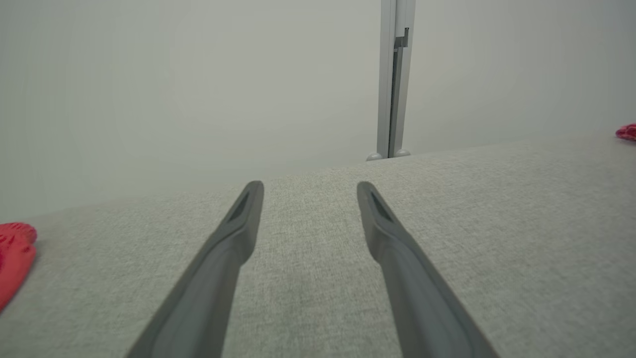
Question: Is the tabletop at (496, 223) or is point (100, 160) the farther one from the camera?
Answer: Point (100, 160) sits farther back.

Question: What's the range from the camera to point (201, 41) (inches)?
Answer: 17.1 inches.

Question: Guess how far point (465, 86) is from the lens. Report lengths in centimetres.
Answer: 53.8 centimetres from the camera.

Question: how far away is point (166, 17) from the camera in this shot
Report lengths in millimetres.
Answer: Maybe 410 millimetres.

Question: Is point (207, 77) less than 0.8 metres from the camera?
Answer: Yes

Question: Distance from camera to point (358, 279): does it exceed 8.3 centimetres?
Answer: Yes

